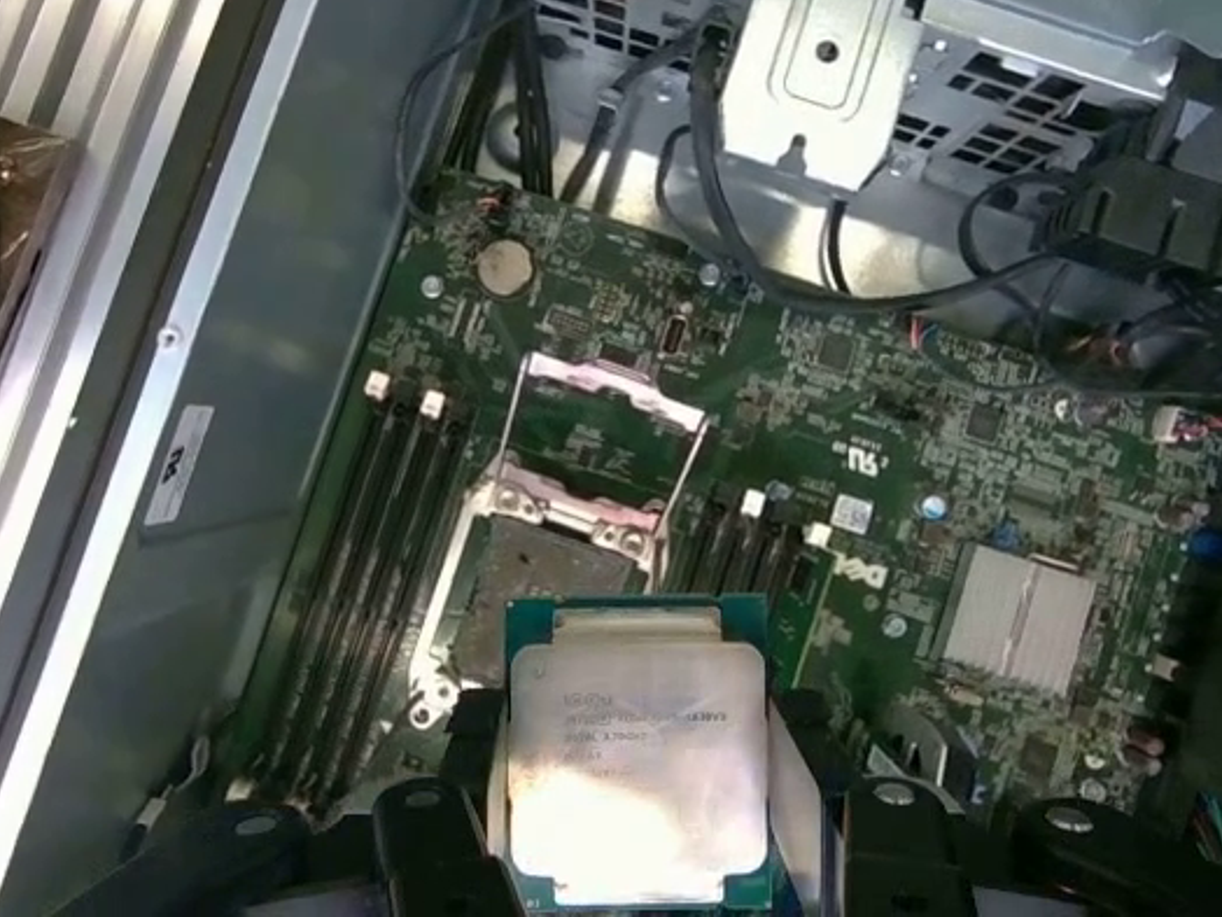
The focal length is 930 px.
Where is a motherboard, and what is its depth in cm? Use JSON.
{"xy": [579, 414], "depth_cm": 33.3}
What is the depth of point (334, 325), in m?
0.306
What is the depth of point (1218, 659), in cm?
29.2
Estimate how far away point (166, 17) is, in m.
0.371
